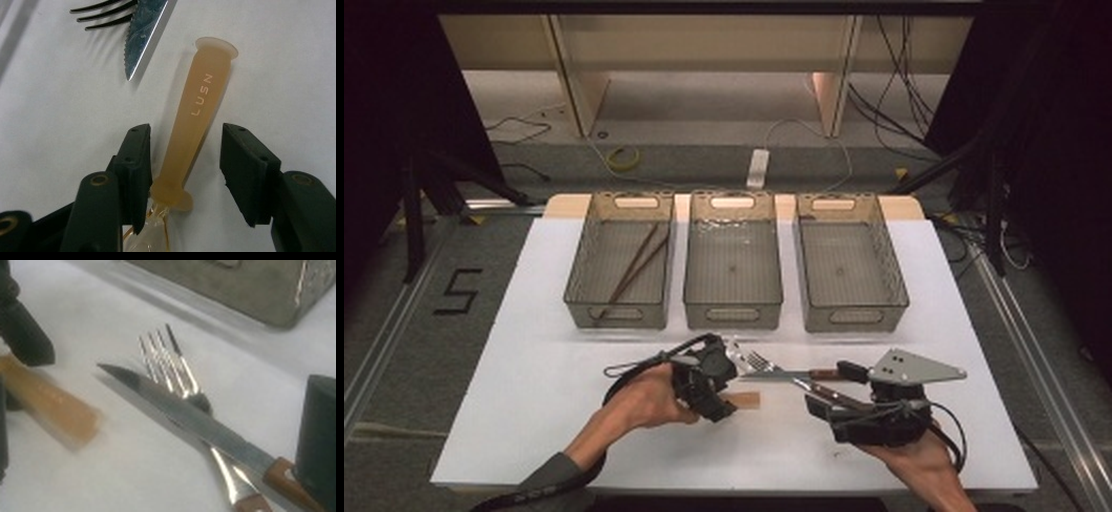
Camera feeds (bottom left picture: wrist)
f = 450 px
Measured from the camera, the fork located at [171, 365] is 10.2 in away.
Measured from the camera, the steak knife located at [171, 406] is 9.2 in away.
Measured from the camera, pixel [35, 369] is 10.3 in away.
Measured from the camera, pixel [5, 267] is 8.8 in away.
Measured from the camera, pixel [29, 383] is 9.4 in away.
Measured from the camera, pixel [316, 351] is 10.2 in away.
